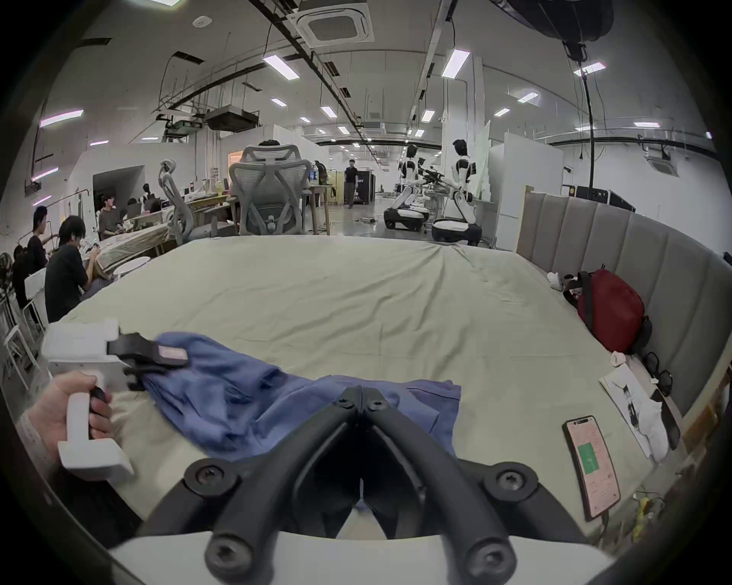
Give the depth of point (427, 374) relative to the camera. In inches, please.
11.8 in
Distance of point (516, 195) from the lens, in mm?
2348 mm
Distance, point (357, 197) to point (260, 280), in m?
6.940 m
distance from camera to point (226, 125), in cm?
437.3 cm
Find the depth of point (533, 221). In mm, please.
809 mm
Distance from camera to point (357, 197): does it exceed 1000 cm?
no
